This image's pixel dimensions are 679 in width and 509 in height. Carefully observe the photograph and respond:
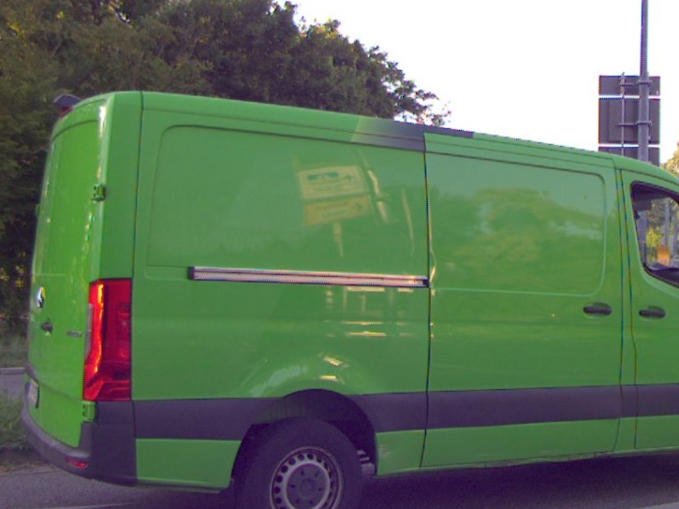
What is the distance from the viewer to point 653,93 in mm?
31972

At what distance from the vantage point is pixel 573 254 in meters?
5.86

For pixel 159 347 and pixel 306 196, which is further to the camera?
pixel 306 196

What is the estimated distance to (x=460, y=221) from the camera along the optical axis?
5473mm

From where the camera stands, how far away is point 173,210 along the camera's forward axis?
15.4 ft

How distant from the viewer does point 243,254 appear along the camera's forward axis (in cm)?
483

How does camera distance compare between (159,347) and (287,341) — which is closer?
(159,347)

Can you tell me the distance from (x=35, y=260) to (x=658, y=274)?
4.26 meters

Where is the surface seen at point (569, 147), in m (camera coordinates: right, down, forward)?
(1.51, -0.68, 5.96)

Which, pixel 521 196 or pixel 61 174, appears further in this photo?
pixel 521 196

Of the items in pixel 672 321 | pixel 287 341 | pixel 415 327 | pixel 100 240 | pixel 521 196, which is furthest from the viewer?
pixel 672 321

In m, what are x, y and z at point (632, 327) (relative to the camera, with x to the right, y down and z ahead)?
(1.97, 0.47, 6.06)

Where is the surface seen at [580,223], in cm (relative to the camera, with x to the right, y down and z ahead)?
(158, -20, 593)

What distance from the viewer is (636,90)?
3128cm

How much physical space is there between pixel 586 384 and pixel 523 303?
28.7 inches

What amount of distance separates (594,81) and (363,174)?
95.0ft

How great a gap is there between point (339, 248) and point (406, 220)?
46 cm

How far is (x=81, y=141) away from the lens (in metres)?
4.70

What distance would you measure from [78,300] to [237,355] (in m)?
0.82

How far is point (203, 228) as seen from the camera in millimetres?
4763

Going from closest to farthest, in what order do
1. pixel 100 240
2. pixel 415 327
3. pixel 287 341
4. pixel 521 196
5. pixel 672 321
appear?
pixel 100 240 < pixel 287 341 < pixel 415 327 < pixel 521 196 < pixel 672 321

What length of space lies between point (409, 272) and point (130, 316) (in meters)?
1.60

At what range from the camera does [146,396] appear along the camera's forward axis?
4.55 m
